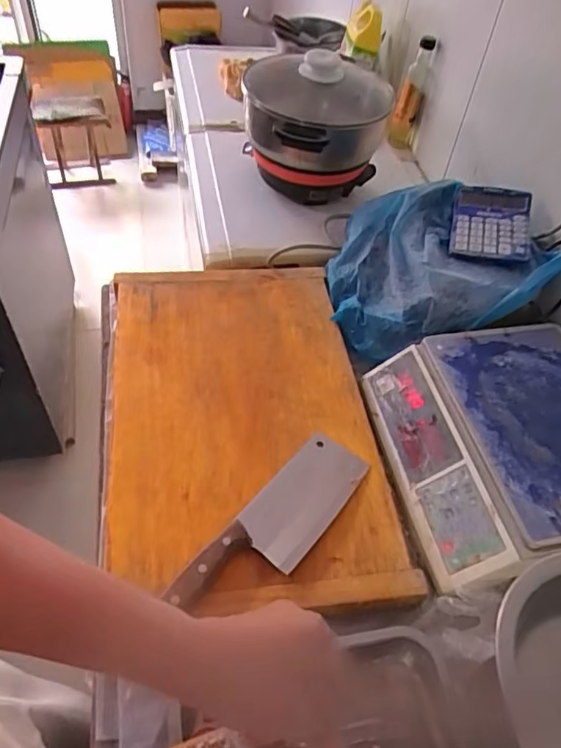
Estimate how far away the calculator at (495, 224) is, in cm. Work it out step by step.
Edge pixels: (451, 224), (529, 224)
Physical size ≈ 12.6 cm
Size in the image = 529 - 451 = 78 px
Focal length ≈ 540 px
Depth = focal length * physical size / size in the image = 540 * 12.6 / 78 = 87.2 cm
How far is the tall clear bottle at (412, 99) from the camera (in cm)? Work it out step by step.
Edge pixels: (431, 35), (396, 148)
Physical size ≈ 27.0 cm
Size in the image = sqrt((431 - 396)^2 + (148 - 35)^2) = 118 px
Depth = focal length * physical size / size in the image = 540 * 27.0 / 118 = 123.6 cm
